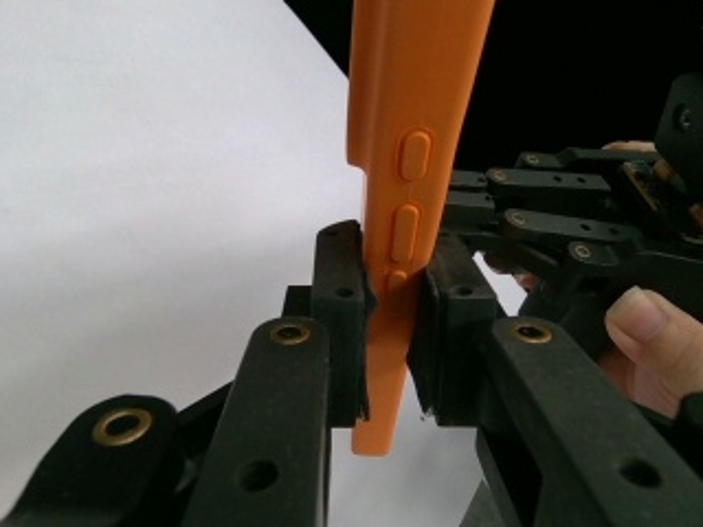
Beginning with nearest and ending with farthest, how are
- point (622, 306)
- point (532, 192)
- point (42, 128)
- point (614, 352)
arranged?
point (622, 306)
point (532, 192)
point (614, 352)
point (42, 128)

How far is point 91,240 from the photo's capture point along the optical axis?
23.1 cm

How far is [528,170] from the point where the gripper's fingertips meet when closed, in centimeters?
10.7

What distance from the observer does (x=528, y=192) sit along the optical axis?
17.4cm

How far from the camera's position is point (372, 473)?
0.256 meters

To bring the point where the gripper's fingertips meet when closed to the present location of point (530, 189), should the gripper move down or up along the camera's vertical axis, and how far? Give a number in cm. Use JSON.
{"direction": "up", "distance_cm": 2.9}

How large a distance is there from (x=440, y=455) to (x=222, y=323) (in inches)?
6.21

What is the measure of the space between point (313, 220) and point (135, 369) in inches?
6.86

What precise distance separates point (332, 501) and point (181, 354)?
0.103 meters

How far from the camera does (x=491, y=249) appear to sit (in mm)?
160

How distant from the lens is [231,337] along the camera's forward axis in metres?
0.250

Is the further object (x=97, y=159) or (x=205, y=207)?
(x=205, y=207)

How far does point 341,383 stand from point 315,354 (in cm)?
1.6

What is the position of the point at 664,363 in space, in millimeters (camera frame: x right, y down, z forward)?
(102, 33, 154)

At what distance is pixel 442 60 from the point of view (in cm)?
7.0

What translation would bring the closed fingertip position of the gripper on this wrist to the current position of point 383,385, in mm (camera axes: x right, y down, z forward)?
(-2, 28, 6)

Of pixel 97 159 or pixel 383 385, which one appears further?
pixel 97 159

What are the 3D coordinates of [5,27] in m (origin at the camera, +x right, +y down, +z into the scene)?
(-0.198, -0.135, 0.272)

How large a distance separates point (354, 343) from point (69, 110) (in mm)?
262

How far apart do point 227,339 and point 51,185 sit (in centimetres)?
11.5

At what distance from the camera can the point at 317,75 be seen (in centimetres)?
49.3

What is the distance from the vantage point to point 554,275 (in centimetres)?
15.2

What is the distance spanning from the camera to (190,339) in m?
0.235

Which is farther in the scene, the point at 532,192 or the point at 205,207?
the point at 205,207

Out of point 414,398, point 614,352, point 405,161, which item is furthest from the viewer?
point 414,398

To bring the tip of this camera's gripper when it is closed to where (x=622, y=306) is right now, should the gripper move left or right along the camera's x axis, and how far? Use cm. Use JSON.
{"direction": "right", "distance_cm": 7.5}

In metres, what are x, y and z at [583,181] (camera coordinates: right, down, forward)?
(0.089, -0.031, 0.181)
